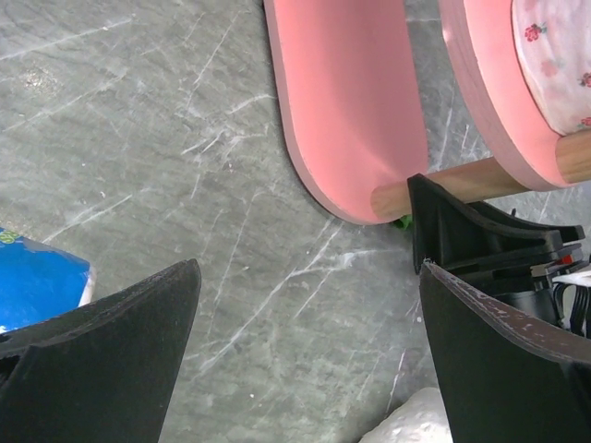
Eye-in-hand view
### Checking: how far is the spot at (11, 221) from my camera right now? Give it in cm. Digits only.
24.4

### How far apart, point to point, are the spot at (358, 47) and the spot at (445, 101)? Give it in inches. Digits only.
7.3

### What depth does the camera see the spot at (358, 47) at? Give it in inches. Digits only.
15.5

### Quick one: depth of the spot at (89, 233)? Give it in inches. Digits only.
10.5

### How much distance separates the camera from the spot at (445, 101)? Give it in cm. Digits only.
51.7

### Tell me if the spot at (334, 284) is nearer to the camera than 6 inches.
no

